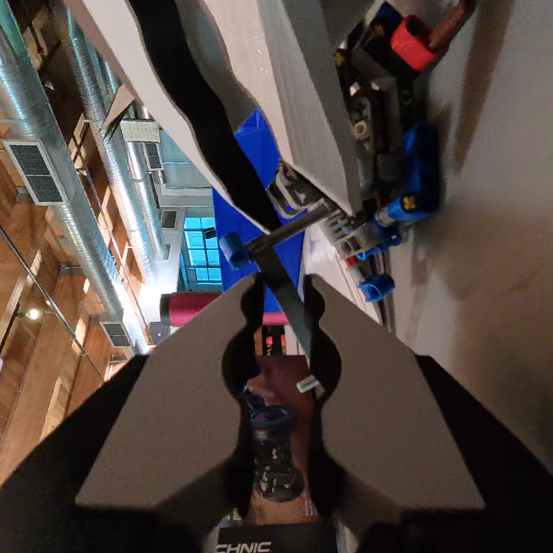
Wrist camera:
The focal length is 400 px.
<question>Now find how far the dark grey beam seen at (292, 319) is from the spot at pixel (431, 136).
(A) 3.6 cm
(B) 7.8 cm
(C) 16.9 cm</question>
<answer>B</answer>
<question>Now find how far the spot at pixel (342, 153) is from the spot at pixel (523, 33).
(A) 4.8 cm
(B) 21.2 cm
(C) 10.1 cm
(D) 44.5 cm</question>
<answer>A</answer>
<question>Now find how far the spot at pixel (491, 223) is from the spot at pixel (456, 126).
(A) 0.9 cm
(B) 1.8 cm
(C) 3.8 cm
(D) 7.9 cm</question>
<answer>C</answer>
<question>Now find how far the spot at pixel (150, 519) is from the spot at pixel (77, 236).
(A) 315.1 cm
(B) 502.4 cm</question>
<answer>B</answer>
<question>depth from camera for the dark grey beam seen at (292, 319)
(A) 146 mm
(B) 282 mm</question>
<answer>A</answer>
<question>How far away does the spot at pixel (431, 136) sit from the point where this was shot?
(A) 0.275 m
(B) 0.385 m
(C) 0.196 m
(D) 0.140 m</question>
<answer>D</answer>
